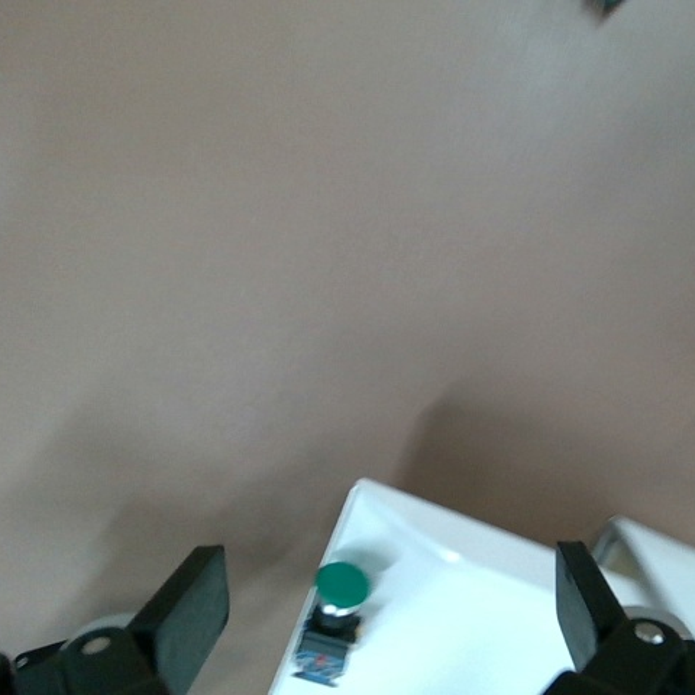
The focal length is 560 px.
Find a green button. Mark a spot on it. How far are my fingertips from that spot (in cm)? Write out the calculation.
Where the fingertips would meet: at (390, 553), depth ≈ 16.4 cm
Green button: at (342, 585), depth ≈ 36.9 cm
Forward = object depth - fingertip depth = 36.9 - 16.4 = 20.5 cm
Right of the fingertips ≈ -4.6 cm
Down from the fingertips ≈ 9.6 cm
Distance = √(forward² + right² + down²) = √(20.5² + (-4.6)² + 9.6²) = 23.1 cm
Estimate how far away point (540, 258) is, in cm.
42.1
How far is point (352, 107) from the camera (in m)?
0.402
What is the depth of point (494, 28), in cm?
38.6
